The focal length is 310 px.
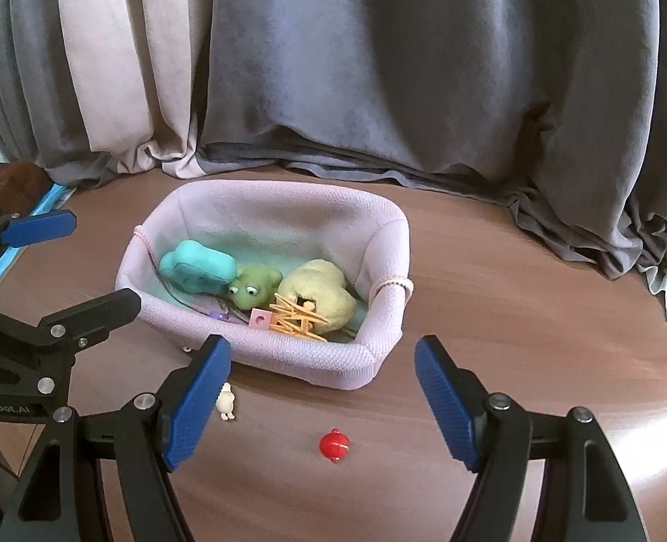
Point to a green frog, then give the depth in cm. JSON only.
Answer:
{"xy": [253, 286], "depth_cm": 26.8}

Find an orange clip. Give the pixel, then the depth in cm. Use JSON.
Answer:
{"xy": [297, 319], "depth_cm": 22.2}

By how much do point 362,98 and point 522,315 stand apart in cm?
35.0

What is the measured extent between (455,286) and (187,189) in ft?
1.007

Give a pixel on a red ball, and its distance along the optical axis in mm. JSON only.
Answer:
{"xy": [334, 444], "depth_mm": 207}

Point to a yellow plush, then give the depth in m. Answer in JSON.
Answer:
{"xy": [321, 297], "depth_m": 0.226}

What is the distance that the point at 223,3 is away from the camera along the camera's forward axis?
0.237m

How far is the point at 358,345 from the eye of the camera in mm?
183

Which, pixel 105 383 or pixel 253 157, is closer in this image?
pixel 105 383

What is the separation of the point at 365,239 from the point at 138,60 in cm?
43.7

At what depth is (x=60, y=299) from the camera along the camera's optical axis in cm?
32.6

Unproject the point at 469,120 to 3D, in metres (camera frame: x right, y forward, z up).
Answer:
(0.170, 0.325, 0.183)

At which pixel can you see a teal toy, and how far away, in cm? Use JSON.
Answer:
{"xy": [198, 266], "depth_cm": 24.2}

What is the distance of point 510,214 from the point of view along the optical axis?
1.363 feet

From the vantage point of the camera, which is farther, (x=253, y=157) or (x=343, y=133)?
(x=253, y=157)

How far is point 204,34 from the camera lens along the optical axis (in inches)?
12.02

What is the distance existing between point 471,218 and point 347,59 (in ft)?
0.918

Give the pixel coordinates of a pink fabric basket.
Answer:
[321,370]

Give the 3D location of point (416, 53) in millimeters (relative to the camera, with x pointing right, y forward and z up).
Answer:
(104, 297, 260)

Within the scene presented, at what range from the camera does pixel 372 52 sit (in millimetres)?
330

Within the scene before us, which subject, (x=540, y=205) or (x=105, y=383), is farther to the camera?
(x=540, y=205)

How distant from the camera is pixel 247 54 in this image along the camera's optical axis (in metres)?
0.296

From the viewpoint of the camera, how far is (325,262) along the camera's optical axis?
0.269 meters
